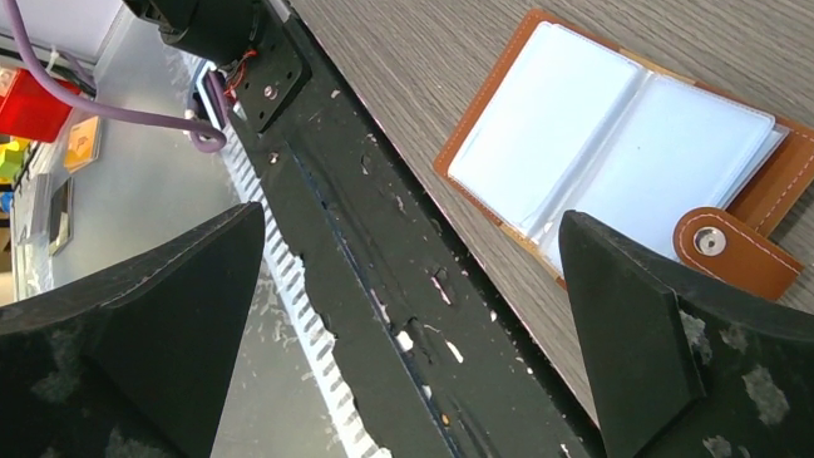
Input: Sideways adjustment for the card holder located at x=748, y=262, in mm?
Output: right by 108 mm
